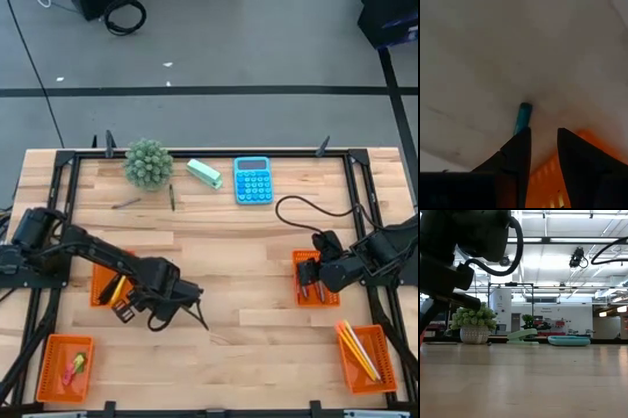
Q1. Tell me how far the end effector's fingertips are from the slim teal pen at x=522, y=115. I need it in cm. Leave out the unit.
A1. 2

